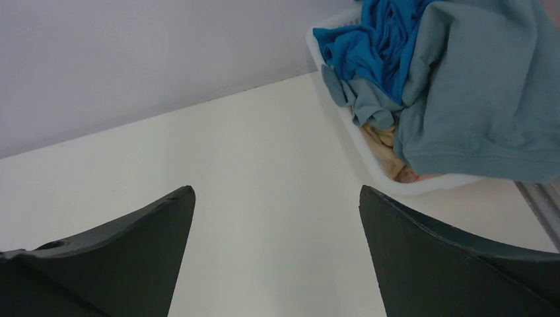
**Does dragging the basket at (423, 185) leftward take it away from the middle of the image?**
No.

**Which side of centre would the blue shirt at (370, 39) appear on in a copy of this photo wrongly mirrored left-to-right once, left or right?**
Left.

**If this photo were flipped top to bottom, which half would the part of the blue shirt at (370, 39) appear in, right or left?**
Right.

